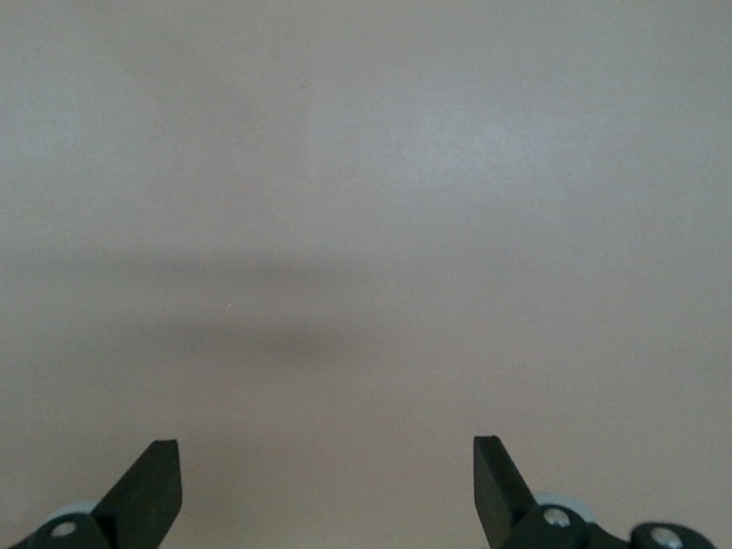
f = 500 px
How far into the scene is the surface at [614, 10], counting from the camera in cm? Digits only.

55.3

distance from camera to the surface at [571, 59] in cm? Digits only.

56.3

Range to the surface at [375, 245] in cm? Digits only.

60.3

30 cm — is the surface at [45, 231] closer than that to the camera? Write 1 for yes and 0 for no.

0

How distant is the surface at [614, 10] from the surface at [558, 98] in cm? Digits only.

11.2

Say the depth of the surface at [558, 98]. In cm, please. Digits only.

57.1

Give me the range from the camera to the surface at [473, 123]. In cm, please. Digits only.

57.8

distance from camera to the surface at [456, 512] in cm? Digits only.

65.0

